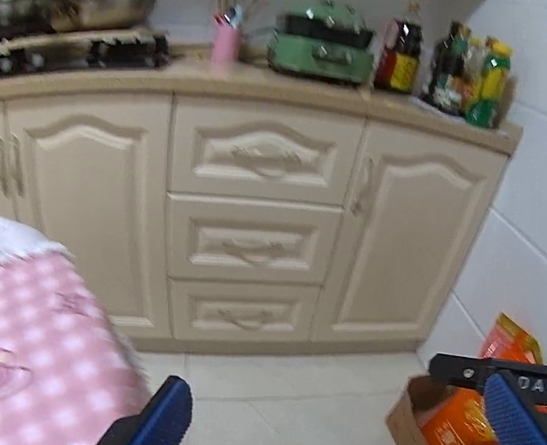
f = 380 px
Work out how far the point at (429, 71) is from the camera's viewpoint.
Approximately 100.6 centimetres
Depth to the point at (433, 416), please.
Approximately 79.8 centimetres
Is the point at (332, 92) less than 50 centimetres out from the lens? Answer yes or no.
No
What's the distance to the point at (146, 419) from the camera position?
Approximately 8.6 centimetres
